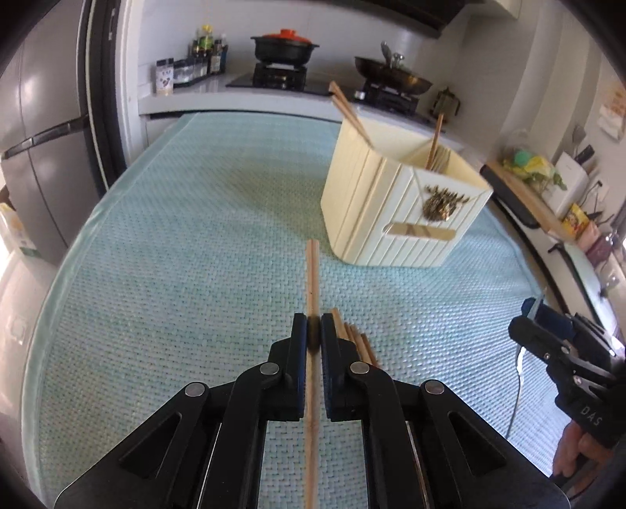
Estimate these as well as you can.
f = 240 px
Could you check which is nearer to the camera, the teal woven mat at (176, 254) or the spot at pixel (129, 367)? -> The spot at pixel (129, 367) sits closer.
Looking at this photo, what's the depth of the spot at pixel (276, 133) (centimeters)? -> The depth is 46.3 centimeters.
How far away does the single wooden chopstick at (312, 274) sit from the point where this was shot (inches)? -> The camera is 5.6 inches from the single wooden chopstick at (312, 274).
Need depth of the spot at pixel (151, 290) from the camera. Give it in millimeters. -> Its depth is about 189 millimeters.
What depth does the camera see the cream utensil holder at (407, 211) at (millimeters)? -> Close to 202 millimeters.
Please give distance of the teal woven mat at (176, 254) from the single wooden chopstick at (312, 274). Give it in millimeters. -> About 162 millimeters apart.
